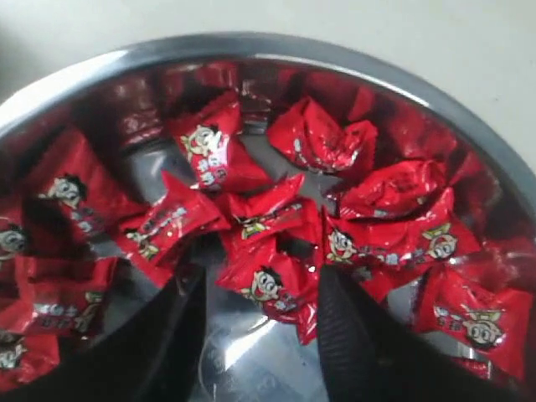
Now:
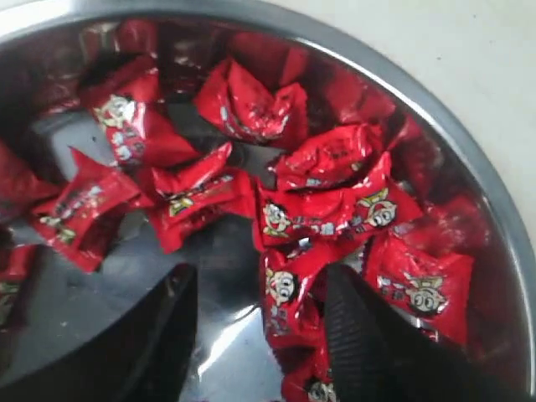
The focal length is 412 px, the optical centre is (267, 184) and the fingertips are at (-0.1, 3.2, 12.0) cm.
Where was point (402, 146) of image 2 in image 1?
[463, 182]
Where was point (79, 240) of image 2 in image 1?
[160, 257]
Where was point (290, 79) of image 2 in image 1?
[359, 115]
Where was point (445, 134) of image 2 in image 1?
[507, 172]
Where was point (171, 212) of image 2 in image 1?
[243, 235]
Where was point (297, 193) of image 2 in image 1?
[361, 222]
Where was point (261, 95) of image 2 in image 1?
[333, 130]
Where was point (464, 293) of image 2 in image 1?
[522, 328]
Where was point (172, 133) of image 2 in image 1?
[250, 162]
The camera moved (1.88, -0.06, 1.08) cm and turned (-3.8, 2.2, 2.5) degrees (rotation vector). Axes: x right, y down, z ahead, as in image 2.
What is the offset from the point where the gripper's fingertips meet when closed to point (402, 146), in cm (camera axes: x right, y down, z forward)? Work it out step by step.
Match in image 1: (463, 182)
Lens distortion: small
Corrected for the turn = (463, 182) rotated by (3.8, -2.2, -2.5) degrees = (444, 147)
Disparity in x = 444 - 402 = 42 px
Pixels from centre = 444 - 267 = 177 px
Depth = (focal length × move right - pixels from centre × move ahead) / disparity = (412 × 1.88 - 177 × 1.08) / 42 = (774.56 - 191.16) / 42 = 583.4 / 42 = 13.9 cm
Right of the camera = (x - centre x) × depth / focal length = (402 - 267) × 13.9 / 412 = 4.6 cm
Down from the camera = (y - centre y) × depth / focal length = (146 - 184) × 13.9 / 412 = -1.3 cm
From the fingertips = (right, down, depth) - fingertips = (4.6, -1.3, 13.9) - (-0.1, 3.2, 12.0) = (4.7, -4.5, 1.9) cm
Between the fingers? no
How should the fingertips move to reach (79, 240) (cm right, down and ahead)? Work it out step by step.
Match in image 1: (160, 257)
Lens distortion: small
Corrected for the turn = (160, 257) rotated by (3.8, -2.2, -2.5) degrees = (147, 235)
Disparity in x = 147 - 79 = 68 px
Pixels from centre = 147 - 267 = -120 px
Depth = (focal length × move right - pixels from centre × move ahead) / disparity = (412 × 1.88 - (-120) × 1.08) / 68 = (774.56 - (-129.6)) / 68 = 904.16 / 68 = 13.3 cm
Right of the camera = (x - centre x) × depth / focal length = (79 - 267) × 13.3 / 412 = -6.1 cm
Down from the camera = (y - centre y) × depth / focal length = (240 - 184) × 13.3 / 412 = 1.8 cm
From the fingertips = (right, down, depth) - fingertips = (-6.1, 1.8, 13.3) - (-0.1, 3.2, 12.0) = (-6.0, -1.4, 1.3) cm
Between the fingers? no
